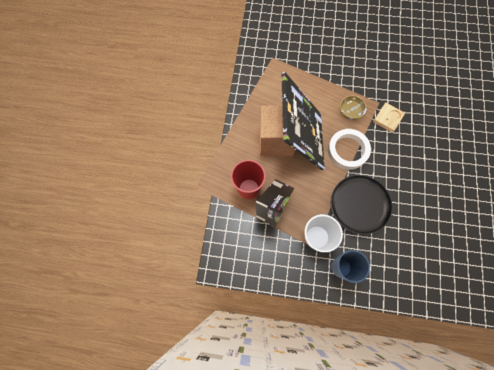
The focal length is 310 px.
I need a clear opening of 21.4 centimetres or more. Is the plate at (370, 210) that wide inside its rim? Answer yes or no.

No.

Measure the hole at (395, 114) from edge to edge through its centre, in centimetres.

2.9 centimetres.

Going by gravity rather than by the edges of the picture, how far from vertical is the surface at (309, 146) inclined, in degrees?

32°.

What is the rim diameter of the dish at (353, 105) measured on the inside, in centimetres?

6.3 centimetres.

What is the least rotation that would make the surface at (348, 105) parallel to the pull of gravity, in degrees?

88°.

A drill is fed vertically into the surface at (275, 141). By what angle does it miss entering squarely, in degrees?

89°.

